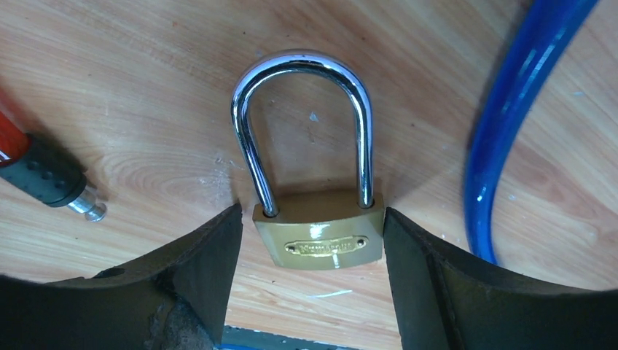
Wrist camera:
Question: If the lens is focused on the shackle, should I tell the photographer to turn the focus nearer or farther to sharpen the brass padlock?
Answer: farther

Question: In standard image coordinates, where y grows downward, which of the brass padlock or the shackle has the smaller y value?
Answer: the shackle

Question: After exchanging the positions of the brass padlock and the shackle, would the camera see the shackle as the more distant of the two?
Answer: yes

